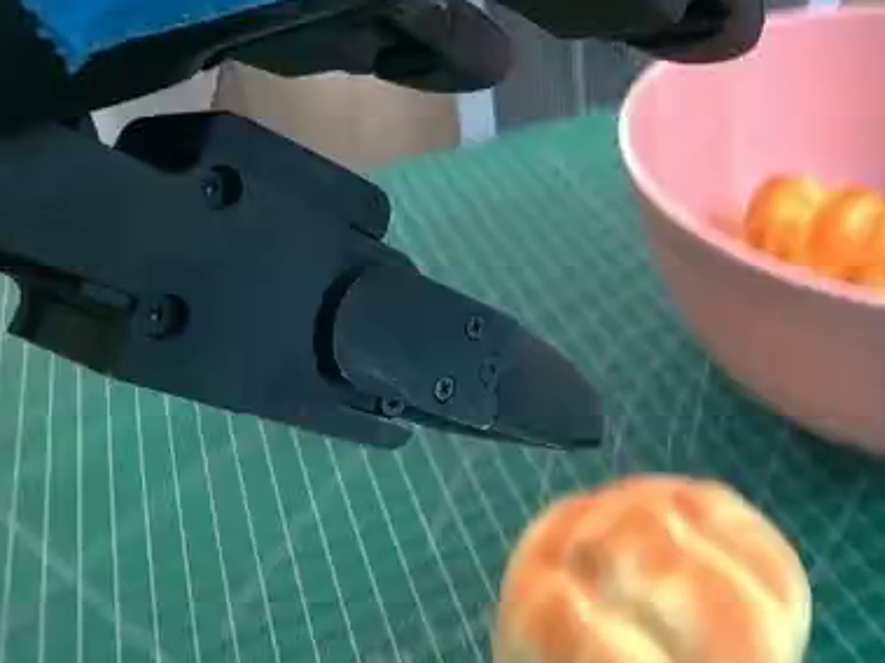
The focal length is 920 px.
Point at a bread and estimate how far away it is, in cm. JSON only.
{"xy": [654, 612], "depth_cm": 20.2}
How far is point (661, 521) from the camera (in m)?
0.221
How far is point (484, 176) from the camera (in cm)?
45.3
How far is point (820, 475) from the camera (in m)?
0.291
